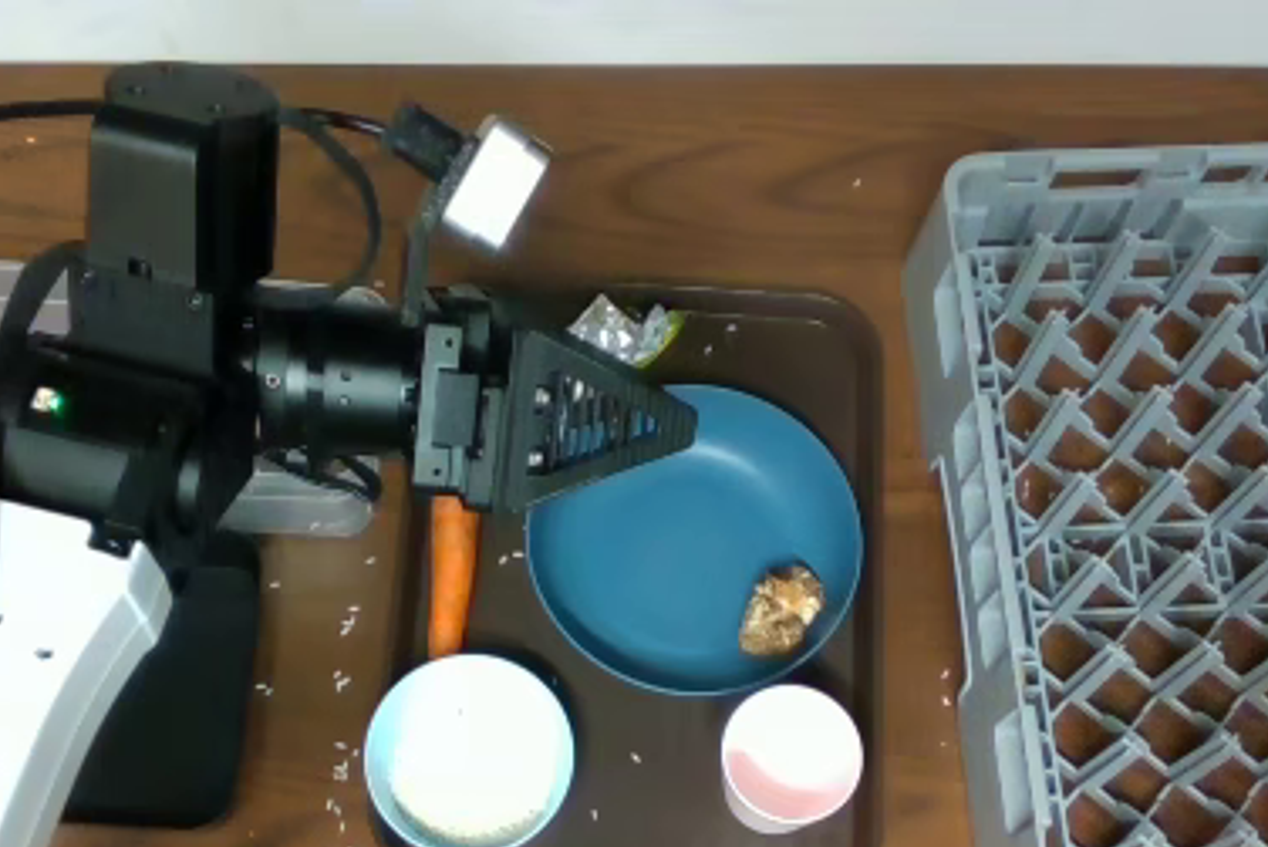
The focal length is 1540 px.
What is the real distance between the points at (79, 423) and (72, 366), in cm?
2.6
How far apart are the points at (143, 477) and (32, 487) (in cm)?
3.4
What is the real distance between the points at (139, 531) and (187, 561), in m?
0.05
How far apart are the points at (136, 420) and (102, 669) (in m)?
0.08
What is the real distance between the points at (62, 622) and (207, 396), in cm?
9.0
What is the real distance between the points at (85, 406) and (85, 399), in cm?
0.3
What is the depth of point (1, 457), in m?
0.47
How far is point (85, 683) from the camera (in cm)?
46.4
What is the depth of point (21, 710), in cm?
44.1
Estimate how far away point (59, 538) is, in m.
0.46
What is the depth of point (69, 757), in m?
0.47
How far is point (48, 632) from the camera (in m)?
0.45
